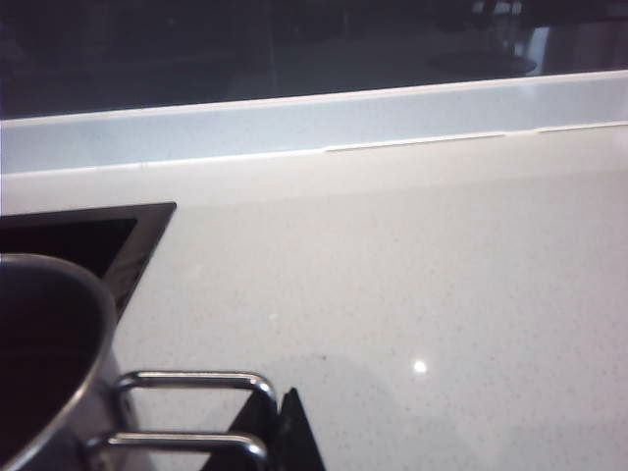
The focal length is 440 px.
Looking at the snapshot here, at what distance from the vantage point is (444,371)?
208mm

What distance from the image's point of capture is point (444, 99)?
0.45 meters

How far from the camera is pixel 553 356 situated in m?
0.21

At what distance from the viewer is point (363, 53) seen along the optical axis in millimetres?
449

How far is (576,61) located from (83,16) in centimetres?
48.8

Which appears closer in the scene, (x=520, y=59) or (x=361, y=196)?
(x=361, y=196)

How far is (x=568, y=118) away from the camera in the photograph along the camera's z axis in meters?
0.47

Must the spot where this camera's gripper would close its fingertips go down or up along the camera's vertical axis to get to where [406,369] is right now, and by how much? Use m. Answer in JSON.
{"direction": "down", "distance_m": 0.026}

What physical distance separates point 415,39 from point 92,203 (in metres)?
0.34

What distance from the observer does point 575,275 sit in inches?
10.40

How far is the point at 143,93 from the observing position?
1.498 ft

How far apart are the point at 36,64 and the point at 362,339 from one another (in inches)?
16.70

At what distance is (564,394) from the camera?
0.19m

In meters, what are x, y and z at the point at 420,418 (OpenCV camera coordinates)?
(0.042, 0.077, 0.187)

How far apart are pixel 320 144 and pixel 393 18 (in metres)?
0.14

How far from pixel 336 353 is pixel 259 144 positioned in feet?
0.98

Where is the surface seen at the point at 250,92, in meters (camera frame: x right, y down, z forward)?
(-0.071, -0.146, 0.461)

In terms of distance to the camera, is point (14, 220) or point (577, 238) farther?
point (14, 220)

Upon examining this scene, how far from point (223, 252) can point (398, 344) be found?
146mm

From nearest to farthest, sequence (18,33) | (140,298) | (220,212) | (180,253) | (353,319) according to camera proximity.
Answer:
1. (353,319)
2. (140,298)
3. (180,253)
4. (220,212)
5. (18,33)

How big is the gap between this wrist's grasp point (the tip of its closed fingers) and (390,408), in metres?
0.11

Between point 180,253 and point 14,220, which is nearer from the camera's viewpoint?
point 180,253

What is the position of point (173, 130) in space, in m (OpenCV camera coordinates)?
(-0.149, -0.105, 0.456)

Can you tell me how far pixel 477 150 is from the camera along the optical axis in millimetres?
449

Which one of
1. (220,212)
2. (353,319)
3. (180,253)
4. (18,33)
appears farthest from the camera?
(18,33)

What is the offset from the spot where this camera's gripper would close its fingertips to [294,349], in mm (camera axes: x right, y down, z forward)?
(-4, 21, 130)

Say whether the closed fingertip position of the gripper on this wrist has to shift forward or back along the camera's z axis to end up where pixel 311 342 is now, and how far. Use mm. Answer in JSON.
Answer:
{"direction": "forward", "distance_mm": 134}
